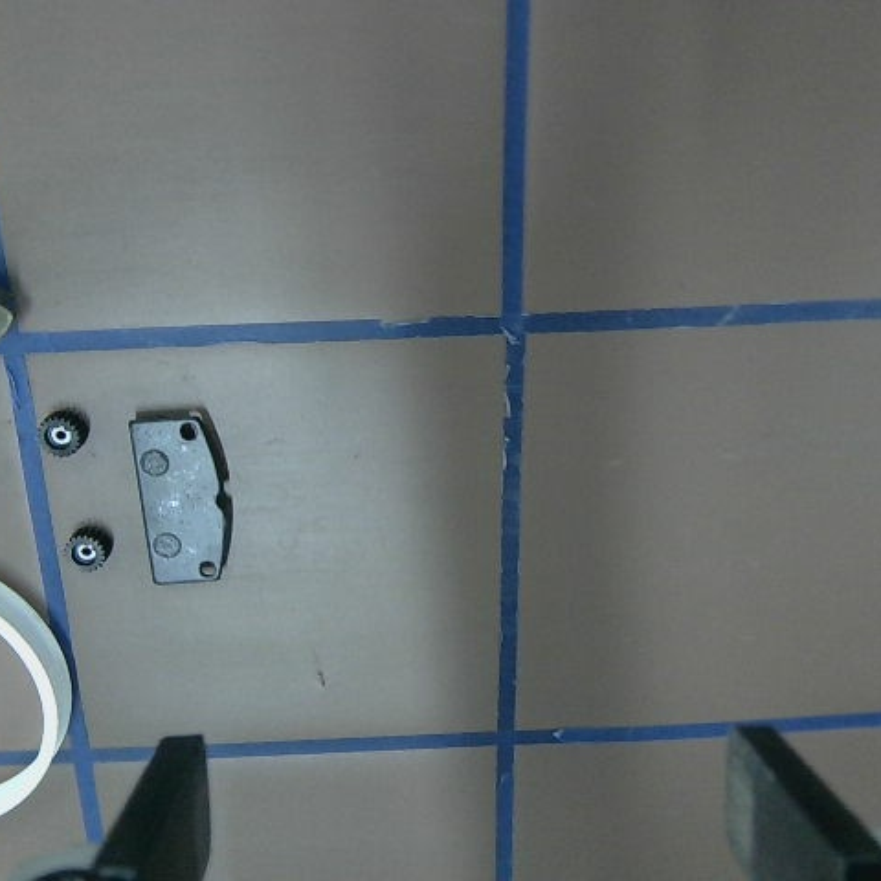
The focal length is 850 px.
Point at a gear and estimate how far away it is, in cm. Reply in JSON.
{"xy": [65, 430], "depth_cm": 41.2}
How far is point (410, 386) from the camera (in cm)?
41.9
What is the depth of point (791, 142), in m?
0.386
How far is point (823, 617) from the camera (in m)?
0.467
